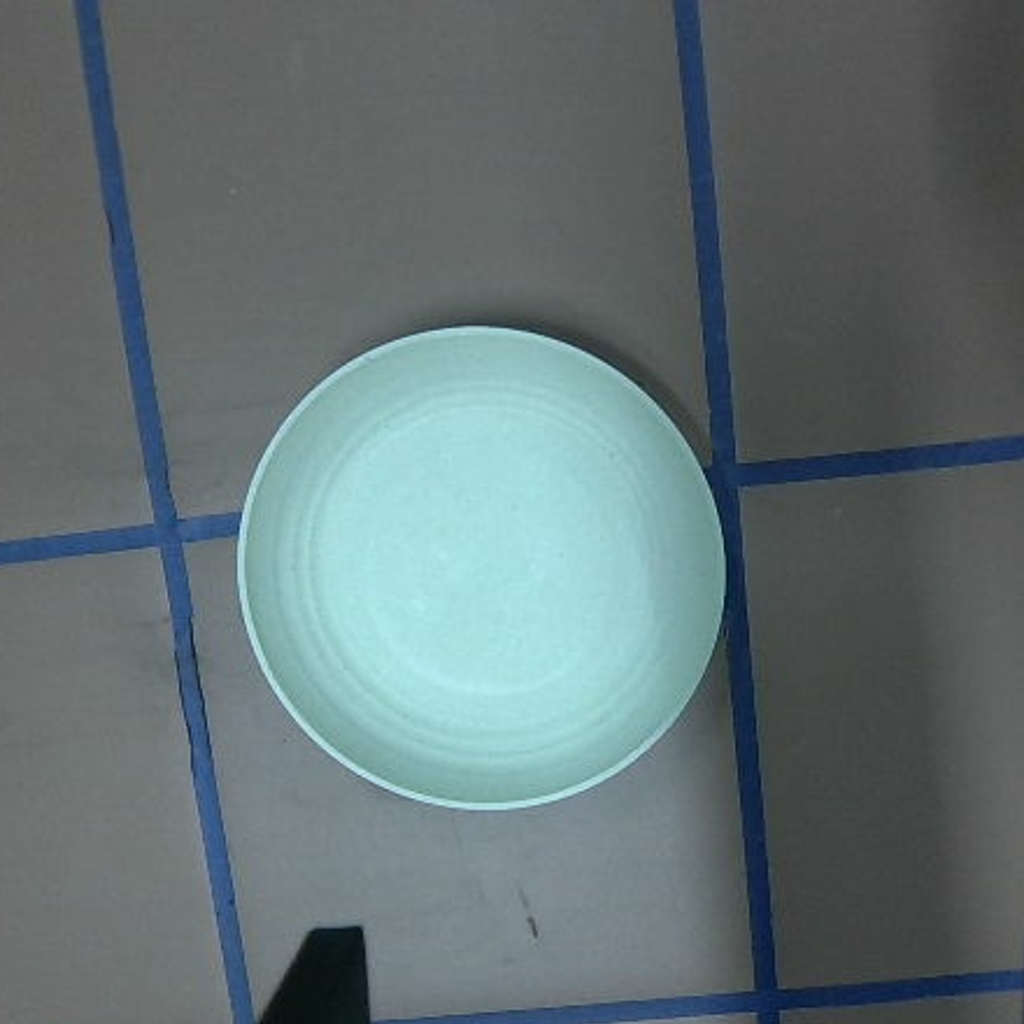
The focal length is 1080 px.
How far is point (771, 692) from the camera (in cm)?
47.5
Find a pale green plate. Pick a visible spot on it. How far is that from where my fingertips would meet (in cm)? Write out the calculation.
Where the fingertips would meet: at (690, 948), depth ~ 16.0 cm
Pale green plate: at (478, 564), depth ~ 46.7 cm
Ahead = object depth - fingertip depth = 46.7 - 16.0 = 30.7 cm
Right of the fingertips ~ -6.9 cm
Down from the fingertips ~ -5.5 cm
Distance = sqrt(ahead**2 + right**2 + down**2) = sqrt(30.7**2 + (-6.9)**2 + (-5.5)**2) = 31.9 cm
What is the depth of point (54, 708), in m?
0.485
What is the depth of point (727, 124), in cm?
44.0
